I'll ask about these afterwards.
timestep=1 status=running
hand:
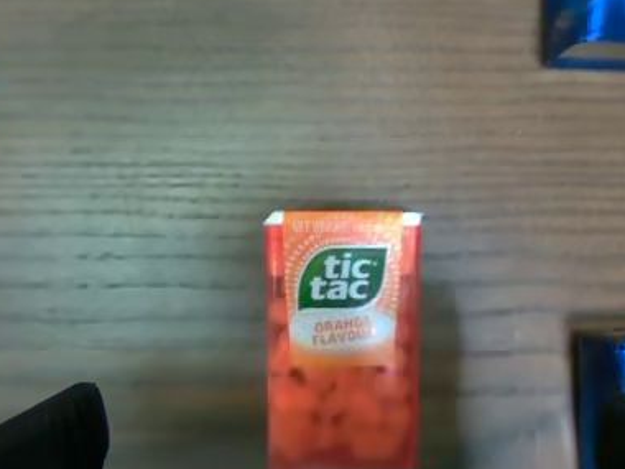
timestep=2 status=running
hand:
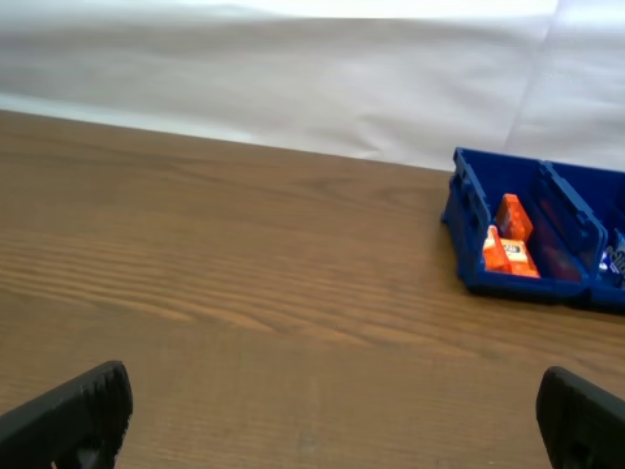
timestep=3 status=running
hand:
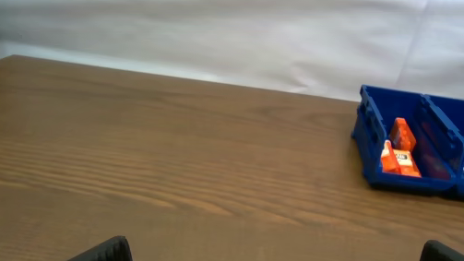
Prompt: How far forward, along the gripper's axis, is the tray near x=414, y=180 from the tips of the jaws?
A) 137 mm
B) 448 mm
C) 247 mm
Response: C

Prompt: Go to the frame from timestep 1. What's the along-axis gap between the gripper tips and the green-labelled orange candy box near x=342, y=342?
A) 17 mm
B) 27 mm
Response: B

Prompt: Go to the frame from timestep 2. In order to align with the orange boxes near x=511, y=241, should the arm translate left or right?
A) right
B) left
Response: A

